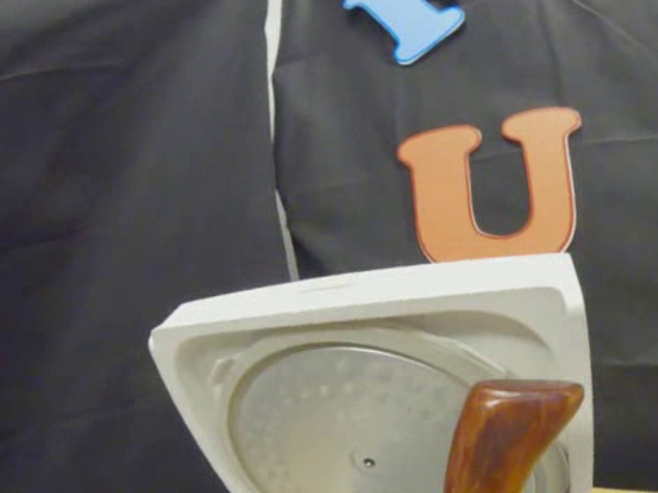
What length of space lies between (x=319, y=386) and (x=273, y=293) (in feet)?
0.179

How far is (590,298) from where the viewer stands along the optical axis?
584mm

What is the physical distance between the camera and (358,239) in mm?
868

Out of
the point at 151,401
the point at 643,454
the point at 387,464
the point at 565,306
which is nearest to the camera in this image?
the point at 565,306

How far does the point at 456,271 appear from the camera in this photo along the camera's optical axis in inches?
6.65

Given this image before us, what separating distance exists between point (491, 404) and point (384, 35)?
0.966 m

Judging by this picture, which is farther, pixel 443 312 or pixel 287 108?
pixel 287 108

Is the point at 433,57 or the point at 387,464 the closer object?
the point at 387,464

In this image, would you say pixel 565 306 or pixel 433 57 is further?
pixel 433 57

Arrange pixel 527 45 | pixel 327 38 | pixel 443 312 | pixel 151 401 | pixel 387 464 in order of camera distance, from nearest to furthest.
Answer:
pixel 443 312
pixel 387 464
pixel 527 45
pixel 151 401
pixel 327 38

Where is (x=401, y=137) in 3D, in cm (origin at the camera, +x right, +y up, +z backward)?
(12.6, 24.0, -83.2)

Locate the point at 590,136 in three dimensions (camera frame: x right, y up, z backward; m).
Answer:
(0.389, 0.218, -0.599)

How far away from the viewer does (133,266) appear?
2.628 feet

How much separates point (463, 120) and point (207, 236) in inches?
21.07

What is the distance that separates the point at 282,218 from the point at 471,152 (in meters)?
0.445

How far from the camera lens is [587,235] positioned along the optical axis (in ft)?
1.950

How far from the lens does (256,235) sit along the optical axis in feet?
3.106

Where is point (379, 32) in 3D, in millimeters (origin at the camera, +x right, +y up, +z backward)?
(65, 539, -883)

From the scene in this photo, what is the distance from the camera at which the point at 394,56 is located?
0.850 metres

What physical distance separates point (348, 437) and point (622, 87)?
2.309 ft

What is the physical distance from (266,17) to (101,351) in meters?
0.928

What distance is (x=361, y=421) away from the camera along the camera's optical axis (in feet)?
0.654

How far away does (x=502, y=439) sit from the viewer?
0.292 feet
